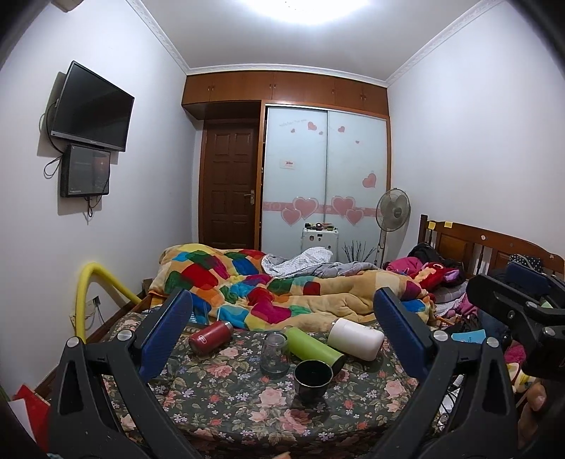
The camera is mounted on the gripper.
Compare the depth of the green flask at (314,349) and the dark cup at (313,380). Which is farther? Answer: The green flask is further.
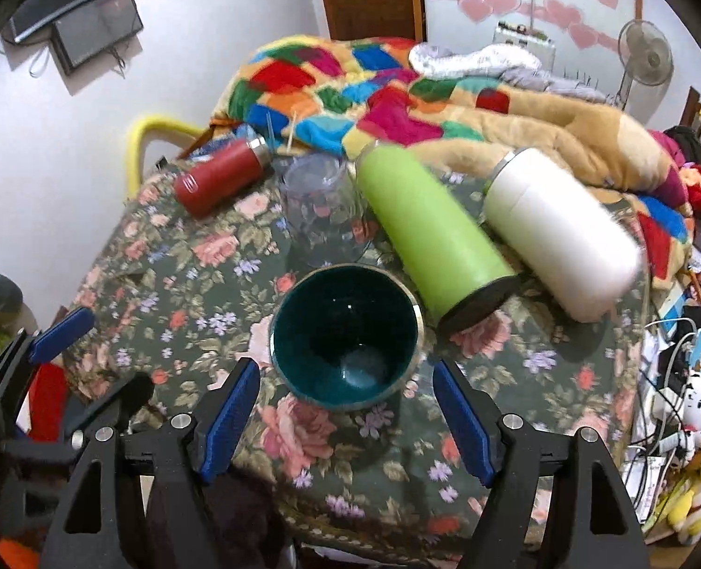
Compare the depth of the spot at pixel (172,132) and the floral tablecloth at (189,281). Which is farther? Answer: The spot at pixel (172,132) is further.
